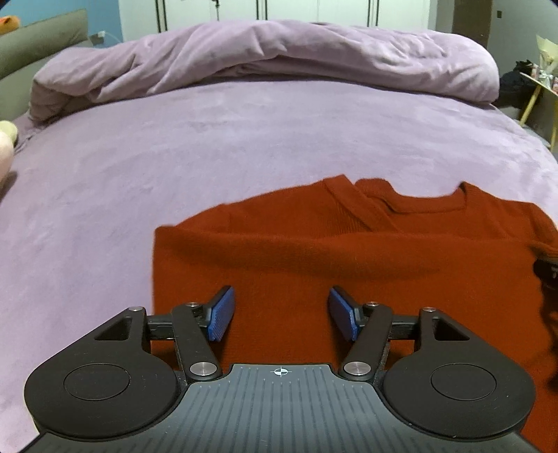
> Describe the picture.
A black two-fingered gripper is over a rust-red garment laid on a bed with a pale purple cover, with another black gripper partly visible at the right edge.
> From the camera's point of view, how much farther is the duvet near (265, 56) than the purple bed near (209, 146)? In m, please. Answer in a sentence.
In this image, the duvet near (265, 56) is behind the purple bed near (209, 146) by roughly 0.216 m.
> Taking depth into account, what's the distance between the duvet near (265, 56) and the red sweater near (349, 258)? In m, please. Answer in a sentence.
A straight line from the duvet near (265, 56) to the red sweater near (349, 258) would be 0.576 m long.
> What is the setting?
On a bed in a bedroom
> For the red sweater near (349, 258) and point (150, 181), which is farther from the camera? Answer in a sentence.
Of the red sweater near (349, 258) and point (150, 181), the more distant from the viewpoint is point (150, 181).
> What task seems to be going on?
A rust-red garment is apparently being folded on a bed.
